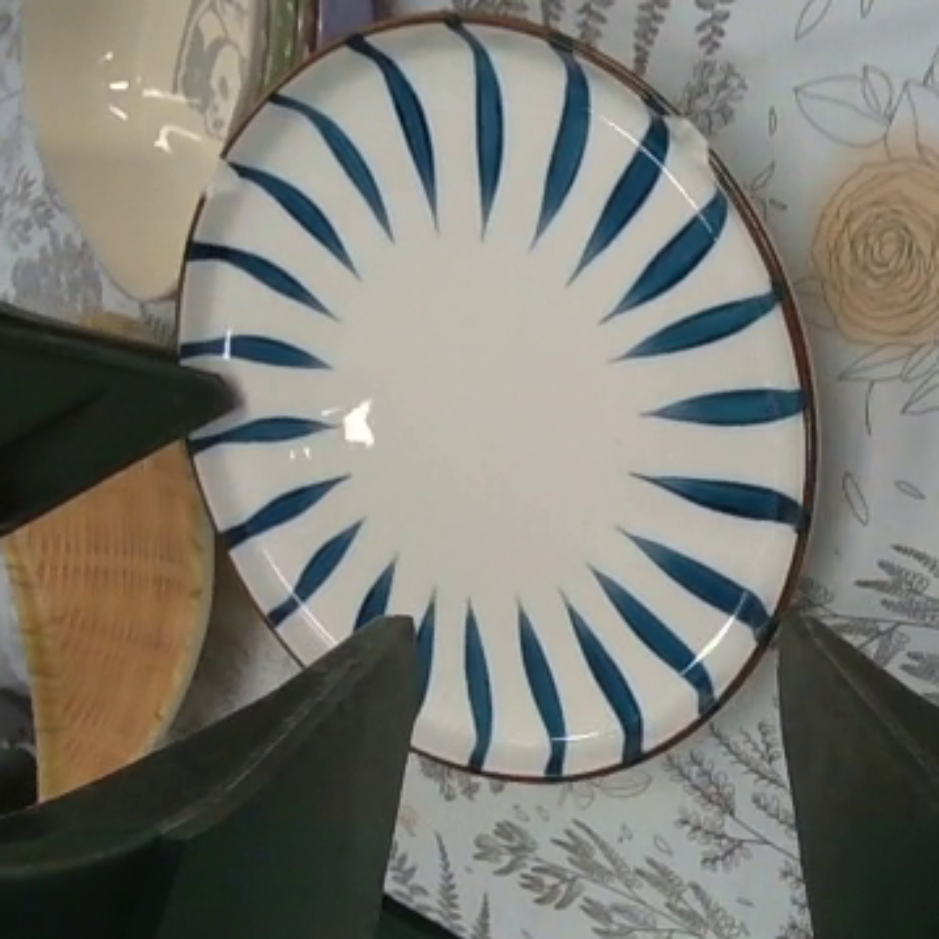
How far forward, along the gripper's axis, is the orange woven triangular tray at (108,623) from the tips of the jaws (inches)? 7.0 in or so.
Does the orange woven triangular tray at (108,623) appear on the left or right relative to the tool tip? That's left.
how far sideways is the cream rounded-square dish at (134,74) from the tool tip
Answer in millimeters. 171 mm to the left.
